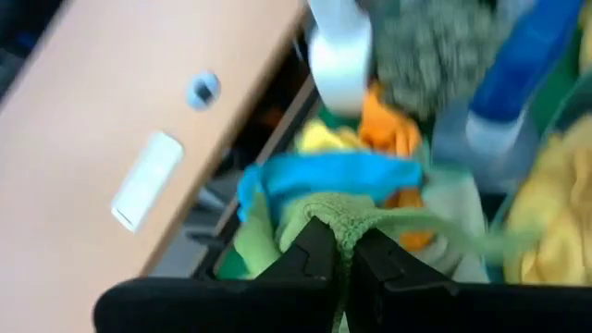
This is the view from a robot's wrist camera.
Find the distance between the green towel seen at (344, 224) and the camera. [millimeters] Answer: 88 mm.
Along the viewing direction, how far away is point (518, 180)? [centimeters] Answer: 28.6 cm.
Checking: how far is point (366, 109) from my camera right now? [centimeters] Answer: 39.2 cm.
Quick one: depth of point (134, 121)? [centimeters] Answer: 62.2 cm.
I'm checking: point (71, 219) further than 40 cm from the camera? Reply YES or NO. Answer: YES.
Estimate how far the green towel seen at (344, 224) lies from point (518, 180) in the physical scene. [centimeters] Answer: 28.1 cm.
